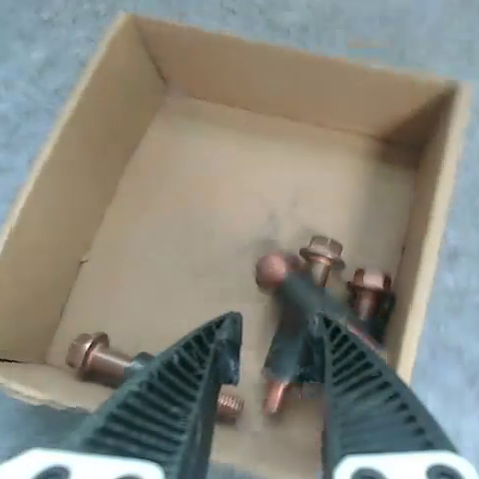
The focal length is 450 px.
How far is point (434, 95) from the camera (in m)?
0.187
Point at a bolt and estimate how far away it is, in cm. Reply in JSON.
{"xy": [323, 251], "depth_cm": 19.1}
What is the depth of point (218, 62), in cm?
21.0
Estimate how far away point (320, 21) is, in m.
0.255
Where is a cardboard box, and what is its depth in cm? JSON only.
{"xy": [202, 149], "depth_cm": 23.0}
